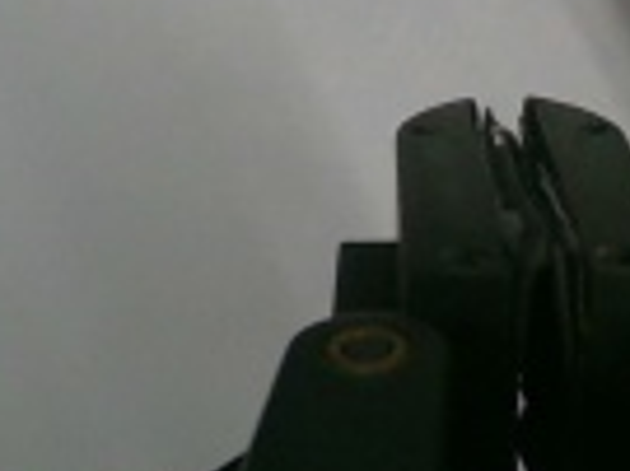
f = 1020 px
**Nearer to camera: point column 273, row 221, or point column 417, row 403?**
point column 417, row 403

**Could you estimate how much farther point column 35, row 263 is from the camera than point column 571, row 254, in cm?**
12.9

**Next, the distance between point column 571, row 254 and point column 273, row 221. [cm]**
12.5

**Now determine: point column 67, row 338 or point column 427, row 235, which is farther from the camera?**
point column 67, row 338

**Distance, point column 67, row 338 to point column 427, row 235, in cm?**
13.8

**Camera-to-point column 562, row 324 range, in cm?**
8.2

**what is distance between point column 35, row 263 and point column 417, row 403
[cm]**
15.6

